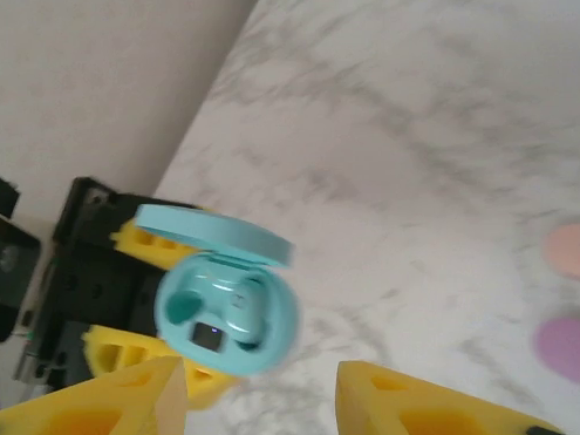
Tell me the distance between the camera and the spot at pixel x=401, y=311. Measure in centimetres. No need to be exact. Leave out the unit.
45
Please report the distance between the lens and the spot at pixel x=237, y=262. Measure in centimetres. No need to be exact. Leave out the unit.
17
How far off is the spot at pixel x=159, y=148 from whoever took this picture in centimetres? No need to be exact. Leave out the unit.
83
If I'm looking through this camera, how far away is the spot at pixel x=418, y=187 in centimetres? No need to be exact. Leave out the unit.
49
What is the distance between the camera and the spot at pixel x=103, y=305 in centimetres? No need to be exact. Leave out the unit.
21
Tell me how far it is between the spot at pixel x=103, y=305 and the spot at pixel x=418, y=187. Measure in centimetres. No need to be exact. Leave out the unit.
36
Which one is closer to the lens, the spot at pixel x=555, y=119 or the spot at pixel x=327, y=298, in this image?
spot at pixel x=555, y=119
